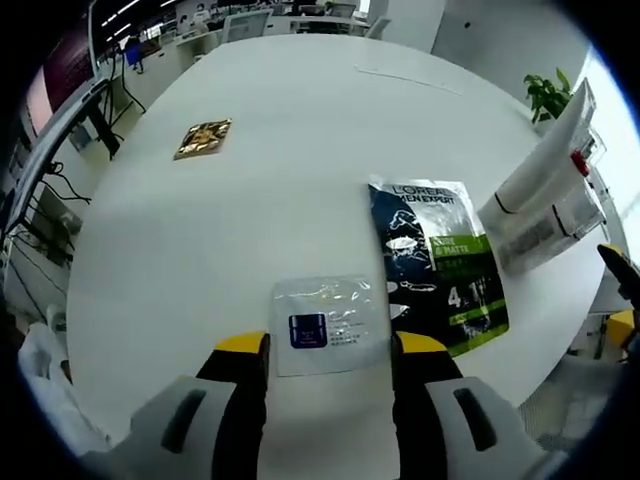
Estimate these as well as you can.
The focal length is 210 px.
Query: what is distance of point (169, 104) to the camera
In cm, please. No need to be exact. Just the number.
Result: 26
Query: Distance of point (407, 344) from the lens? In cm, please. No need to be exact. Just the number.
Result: 8
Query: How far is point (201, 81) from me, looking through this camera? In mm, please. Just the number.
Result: 300
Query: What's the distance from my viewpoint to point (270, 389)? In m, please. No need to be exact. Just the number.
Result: 0.11
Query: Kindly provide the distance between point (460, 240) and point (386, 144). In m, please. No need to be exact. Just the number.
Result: 0.13
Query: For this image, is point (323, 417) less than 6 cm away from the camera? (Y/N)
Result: N
